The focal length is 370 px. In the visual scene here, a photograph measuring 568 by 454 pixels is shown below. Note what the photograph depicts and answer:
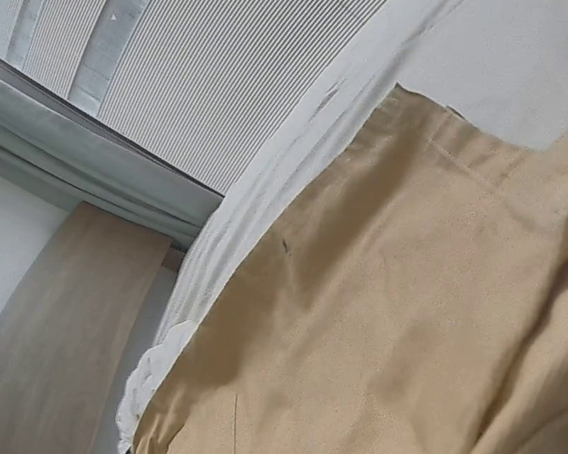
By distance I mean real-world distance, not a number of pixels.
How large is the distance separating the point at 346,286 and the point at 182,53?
1.256 meters

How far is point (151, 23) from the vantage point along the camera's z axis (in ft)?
3.913

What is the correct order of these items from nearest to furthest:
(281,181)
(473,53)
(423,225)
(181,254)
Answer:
(423,225) < (473,53) < (281,181) < (181,254)

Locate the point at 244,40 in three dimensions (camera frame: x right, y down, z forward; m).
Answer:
(-0.154, -0.582, 1.172)

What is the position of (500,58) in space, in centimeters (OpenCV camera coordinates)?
(13.1, -11.8, 20.5)

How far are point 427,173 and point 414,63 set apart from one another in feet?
0.731

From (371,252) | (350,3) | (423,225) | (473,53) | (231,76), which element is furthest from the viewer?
(231,76)

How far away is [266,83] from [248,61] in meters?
0.090

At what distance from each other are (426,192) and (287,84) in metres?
1.129

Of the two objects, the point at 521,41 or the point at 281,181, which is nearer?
the point at 521,41

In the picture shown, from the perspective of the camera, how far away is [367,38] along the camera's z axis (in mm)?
725

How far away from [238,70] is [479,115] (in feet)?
3.783

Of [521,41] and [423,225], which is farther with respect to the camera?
[521,41]

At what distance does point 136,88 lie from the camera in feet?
4.333

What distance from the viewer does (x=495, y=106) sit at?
0.180 metres

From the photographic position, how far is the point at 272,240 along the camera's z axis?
0.254m

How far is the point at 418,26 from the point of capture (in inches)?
15.88

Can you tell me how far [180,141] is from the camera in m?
1.396

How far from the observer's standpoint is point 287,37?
44.84 inches

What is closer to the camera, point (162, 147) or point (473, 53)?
point (473, 53)

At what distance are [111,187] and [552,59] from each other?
4.732ft

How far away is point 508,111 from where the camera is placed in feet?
0.550

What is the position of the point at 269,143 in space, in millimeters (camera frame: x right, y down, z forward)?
(-48, -238, 1108)
